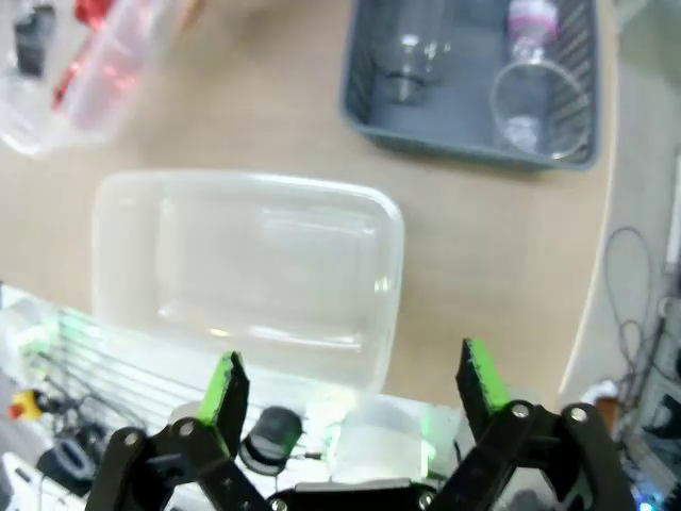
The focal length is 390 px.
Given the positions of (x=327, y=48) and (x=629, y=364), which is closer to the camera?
(x=327, y=48)

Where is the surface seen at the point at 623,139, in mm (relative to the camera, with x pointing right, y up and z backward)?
(1006, 441, -1070)

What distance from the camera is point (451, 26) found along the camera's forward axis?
37.9 centimetres

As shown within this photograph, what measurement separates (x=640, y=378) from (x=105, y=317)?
1679 millimetres

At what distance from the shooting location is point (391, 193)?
415 mm

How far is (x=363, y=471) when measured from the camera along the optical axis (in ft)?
1.418

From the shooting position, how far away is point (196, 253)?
456mm

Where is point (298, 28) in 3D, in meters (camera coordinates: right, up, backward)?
(-0.051, 0.283, -0.404)

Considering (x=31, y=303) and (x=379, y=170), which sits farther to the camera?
(x=31, y=303)

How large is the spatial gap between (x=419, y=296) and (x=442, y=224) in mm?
84

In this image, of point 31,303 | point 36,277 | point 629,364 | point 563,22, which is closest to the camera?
point 563,22

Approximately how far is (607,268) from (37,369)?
169.2 centimetres

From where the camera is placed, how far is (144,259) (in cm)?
45.6

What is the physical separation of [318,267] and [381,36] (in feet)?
0.902

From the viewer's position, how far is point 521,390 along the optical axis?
419mm

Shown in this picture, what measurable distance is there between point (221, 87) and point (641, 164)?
139.5 centimetres

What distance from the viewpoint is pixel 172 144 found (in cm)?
44.5

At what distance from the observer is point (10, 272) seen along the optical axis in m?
0.525

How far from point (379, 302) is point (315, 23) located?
0.339 metres

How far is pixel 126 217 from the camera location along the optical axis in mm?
401

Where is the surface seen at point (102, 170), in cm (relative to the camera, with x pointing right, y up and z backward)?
(-33.7, 13.2, -46.6)

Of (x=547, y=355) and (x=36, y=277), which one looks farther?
(x=36, y=277)

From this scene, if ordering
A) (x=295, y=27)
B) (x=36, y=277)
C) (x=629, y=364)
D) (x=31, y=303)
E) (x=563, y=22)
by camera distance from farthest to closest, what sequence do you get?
(x=629, y=364) → (x=31, y=303) → (x=36, y=277) → (x=295, y=27) → (x=563, y=22)
